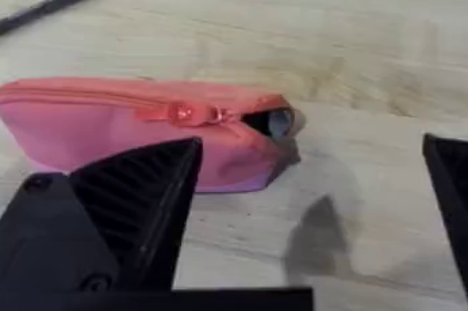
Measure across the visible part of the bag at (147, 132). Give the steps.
Real size ~ 22.4 cm
Edges: (4, 123), (294, 143)
Size in the image = sqrt((294 - 4)**2 + (143 - 123)**2) = 291 px
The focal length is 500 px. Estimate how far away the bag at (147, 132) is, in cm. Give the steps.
Depth = focal length * real size / size in the image = 500 * 22.4 / 291 = 38.5 cm
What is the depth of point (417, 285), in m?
0.372
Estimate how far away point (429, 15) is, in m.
0.443
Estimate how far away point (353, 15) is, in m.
0.453
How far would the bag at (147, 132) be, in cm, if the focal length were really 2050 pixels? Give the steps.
Depth = focal length * real size / size in the image = 2050 * 22.4 / 291 = 157.8 cm
